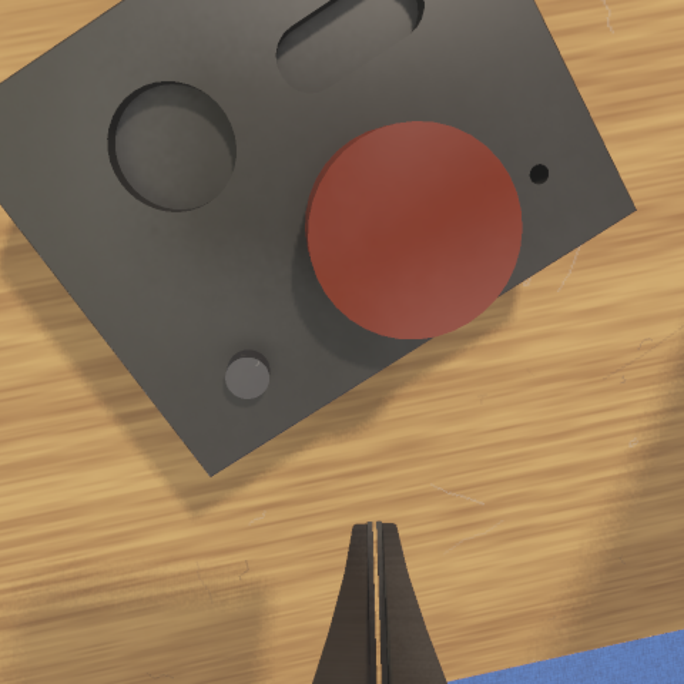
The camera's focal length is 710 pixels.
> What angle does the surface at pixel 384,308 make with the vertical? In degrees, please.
90°
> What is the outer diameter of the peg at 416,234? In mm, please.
48 mm
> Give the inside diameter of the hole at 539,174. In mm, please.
5 mm
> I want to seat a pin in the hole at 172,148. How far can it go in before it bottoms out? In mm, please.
8 mm
